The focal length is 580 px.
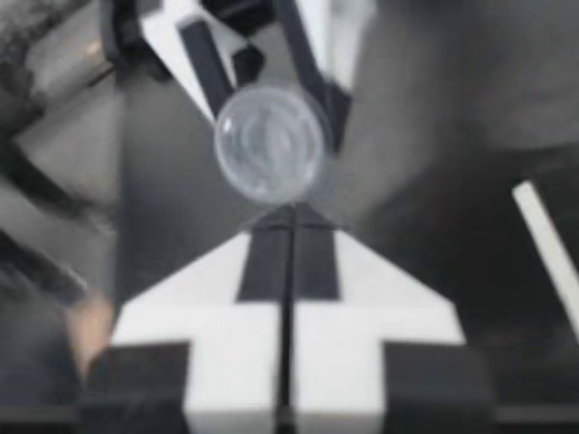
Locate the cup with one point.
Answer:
(270, 154)

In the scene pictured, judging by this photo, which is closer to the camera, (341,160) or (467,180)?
(467,180)

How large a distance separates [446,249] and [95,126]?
44.3 centimetres

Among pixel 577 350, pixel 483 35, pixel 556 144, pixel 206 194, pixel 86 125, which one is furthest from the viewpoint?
pixel 86 125

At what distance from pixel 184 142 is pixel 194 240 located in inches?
4.20

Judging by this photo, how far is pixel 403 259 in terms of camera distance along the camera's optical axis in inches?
12.71

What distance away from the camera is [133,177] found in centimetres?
52.2

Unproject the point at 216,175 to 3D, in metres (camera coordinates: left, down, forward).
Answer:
(0.054, -0.039, 0.451)

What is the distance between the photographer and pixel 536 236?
0.287 meters

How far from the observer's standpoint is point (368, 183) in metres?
0.362

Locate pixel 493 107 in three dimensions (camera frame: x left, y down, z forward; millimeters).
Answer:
(-121, -69, 336)

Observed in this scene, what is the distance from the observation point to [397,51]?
0.401 meters

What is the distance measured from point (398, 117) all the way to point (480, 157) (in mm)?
68

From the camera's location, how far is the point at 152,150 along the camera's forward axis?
522mm

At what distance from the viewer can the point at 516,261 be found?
287 mm

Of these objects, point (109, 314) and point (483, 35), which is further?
point (109, 314)

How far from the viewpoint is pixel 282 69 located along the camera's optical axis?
0.461m

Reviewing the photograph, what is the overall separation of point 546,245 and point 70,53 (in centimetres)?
59.9
